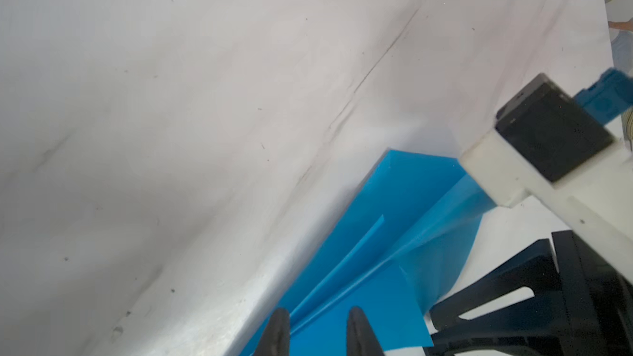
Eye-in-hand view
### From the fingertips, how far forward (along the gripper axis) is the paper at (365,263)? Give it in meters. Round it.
About 0.06 m along the axis.

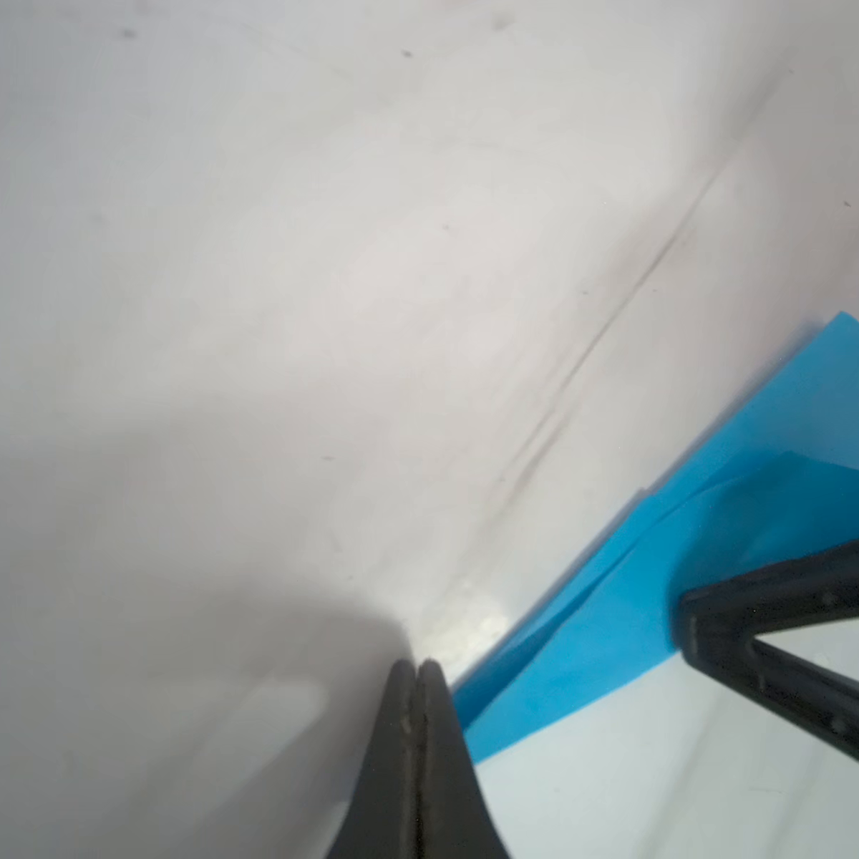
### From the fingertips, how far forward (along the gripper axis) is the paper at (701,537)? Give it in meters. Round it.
About 0.04 m along the axis.

